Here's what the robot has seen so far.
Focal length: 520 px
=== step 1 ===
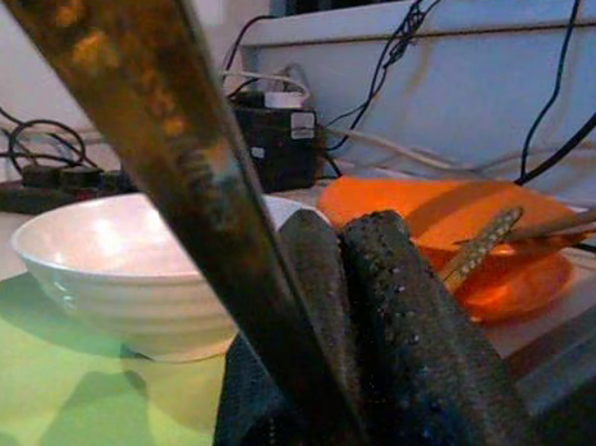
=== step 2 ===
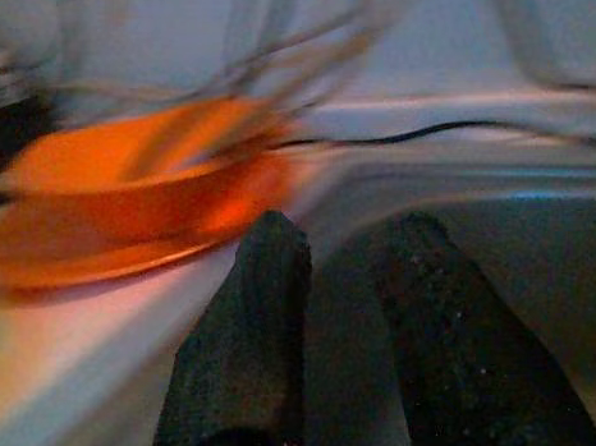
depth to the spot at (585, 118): 37 centimeters
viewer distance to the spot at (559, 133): 38 centimeters
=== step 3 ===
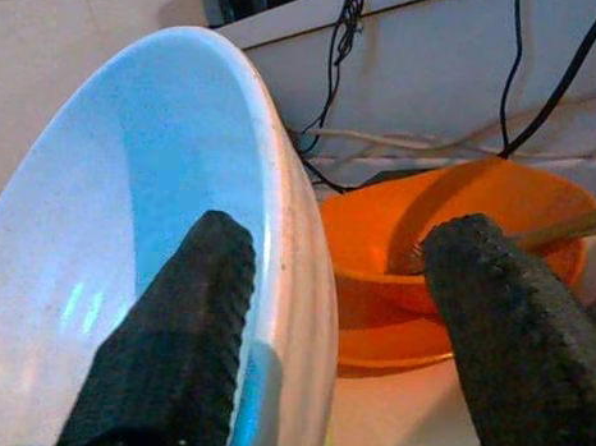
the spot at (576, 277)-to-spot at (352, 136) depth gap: 27 centimeters
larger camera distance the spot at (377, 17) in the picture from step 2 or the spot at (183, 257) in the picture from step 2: the spot at (377, 17) in the picture from step 2
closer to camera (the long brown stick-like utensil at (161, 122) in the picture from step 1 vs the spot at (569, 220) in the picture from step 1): the long brown stick-like utensil at (161, 122) in the picture from step 1
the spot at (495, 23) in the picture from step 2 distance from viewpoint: 38 centimeters
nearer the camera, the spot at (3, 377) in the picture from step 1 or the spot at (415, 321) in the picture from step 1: the spot at (415, 321) in the picture from step 1
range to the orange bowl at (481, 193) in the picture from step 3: 40 centimeters
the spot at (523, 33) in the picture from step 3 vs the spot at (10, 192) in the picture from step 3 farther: the spot at (523, 33) in the picture from step 3
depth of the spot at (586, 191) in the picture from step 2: 32 centimeters
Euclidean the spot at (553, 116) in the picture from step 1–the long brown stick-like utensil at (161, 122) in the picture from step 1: 48 centimeters
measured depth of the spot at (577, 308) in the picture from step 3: 7 centimeters
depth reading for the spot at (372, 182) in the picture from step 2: 38 centimeters
